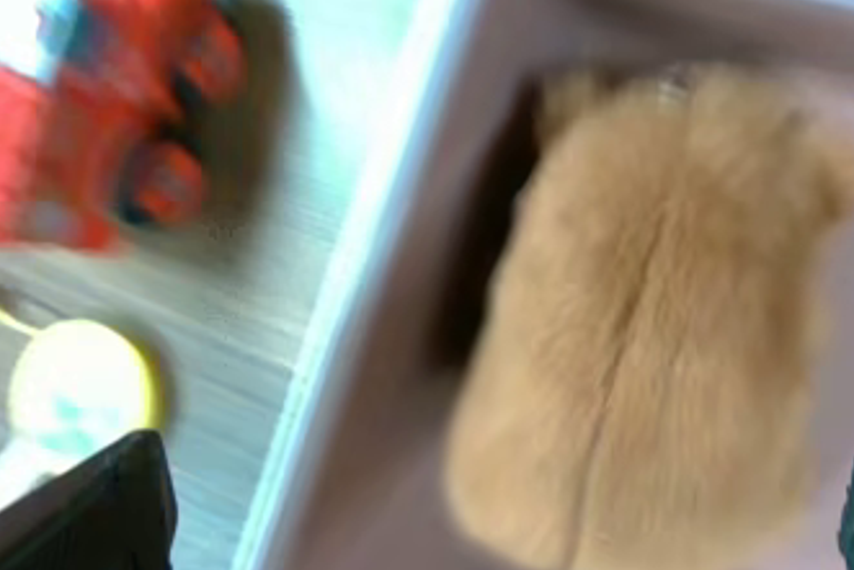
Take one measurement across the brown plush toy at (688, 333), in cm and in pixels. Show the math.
Physical span: about 6.1 cm
Edge pixels: (487, 292), (813, 359)
Span in the image = sqrt((813 - 487)^2 + (359 - 292)^2) = 333 px
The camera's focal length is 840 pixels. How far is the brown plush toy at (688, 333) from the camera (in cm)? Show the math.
Distance = focal length * physical span / span in the image = 840 * 6.1 / 333 = 15.4 cm
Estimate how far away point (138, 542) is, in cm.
8.5
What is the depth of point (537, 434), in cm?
14.7
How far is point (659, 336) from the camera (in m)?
0.14
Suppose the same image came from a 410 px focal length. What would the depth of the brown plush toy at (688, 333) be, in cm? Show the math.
Distance = focal length * physical span / span in the image = 410 * 6.1 / 333 = 7.5 cm
